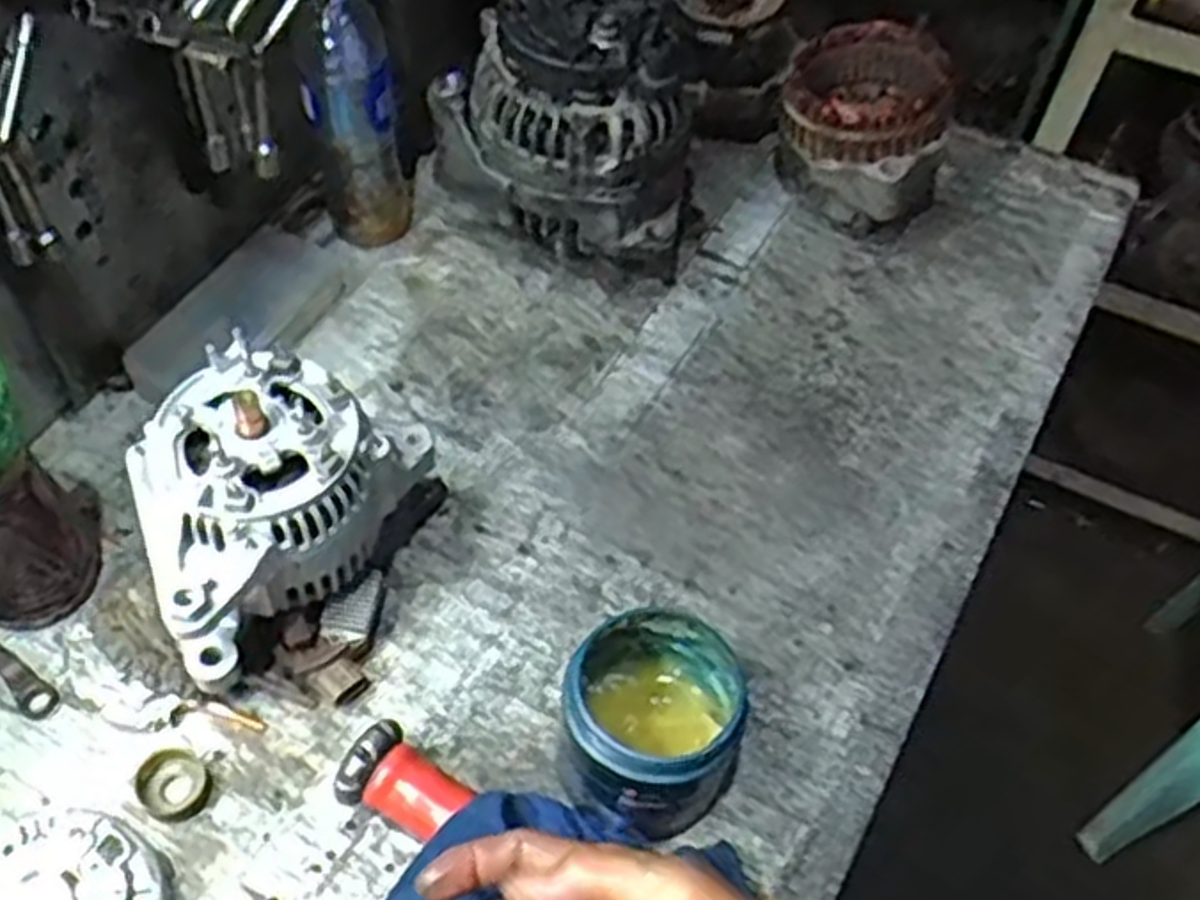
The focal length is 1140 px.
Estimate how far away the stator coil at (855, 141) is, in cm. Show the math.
Edge pixels: (863, 21), (862, 236)
Physical size ≈ 16.4 cm
Size in pixels = √((863 - 862)² + (236 - 21)²) = 215 px
Distance = focal length × physical size / size in pixels = 1140 × 16.4 / 215 = 87.0 cm
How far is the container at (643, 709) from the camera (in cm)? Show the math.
Edge pixels: (654, 606), (655, 842)
Physical size ≈ 12.4 cm
Size in pixels = √((655 - 654)² + (842 - 606)²) = 236 px
Distance = focal length × physical size / size in pixels = 1140 × 12.4 / 236 = 59.9 cm
